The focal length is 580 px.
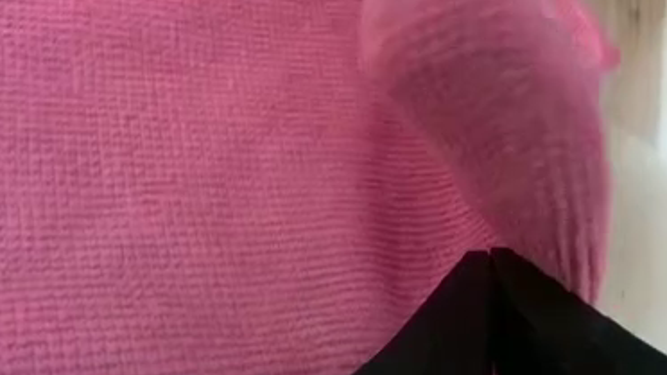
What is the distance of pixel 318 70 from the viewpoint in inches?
5.32

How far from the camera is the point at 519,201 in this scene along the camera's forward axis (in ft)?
0.38

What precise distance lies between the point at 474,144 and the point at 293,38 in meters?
0.05

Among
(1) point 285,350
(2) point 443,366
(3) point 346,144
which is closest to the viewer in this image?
(2) point 443,366

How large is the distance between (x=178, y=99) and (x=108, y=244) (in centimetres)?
3.3

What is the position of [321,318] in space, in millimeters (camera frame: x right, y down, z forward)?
(-2, 25, 112)

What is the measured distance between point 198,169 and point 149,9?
39 mm

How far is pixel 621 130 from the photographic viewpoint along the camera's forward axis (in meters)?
0.16

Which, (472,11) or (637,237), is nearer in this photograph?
(472,11)

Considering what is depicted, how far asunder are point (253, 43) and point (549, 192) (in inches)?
2.89

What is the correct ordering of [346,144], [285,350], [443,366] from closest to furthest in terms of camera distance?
[443,366]
[285,350]
[346,144]

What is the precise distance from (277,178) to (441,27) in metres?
0.04

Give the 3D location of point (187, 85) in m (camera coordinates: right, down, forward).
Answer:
(-0.030, -0.021, 0.127)

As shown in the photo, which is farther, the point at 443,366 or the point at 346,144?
the point at 346,144

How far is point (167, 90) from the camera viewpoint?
0.410 ft

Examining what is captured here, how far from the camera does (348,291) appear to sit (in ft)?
0.38

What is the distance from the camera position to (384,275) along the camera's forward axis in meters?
0.12

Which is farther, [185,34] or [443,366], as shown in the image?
[185,34]

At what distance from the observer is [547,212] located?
4.50 inches

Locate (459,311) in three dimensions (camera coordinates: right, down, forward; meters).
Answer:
(0.017, 0.016, 0.076)

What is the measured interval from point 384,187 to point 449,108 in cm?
2.3

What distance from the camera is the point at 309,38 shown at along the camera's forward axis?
138mm

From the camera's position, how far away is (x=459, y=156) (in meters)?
0.12
